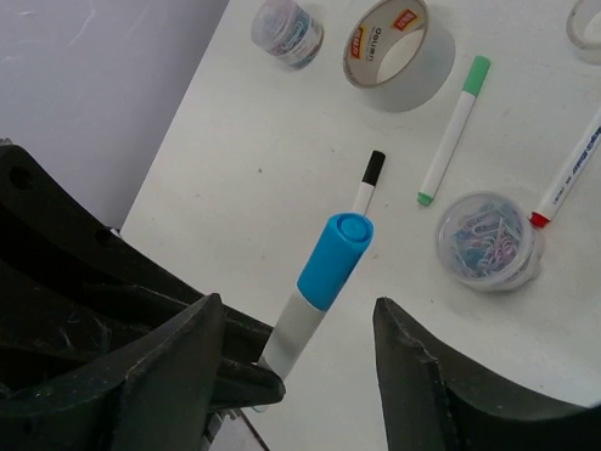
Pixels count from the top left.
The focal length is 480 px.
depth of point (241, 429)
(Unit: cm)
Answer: 45.7 centimeters
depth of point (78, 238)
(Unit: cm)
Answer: 16.2 centimeters
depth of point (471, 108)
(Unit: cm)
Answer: 37.7 centimeters
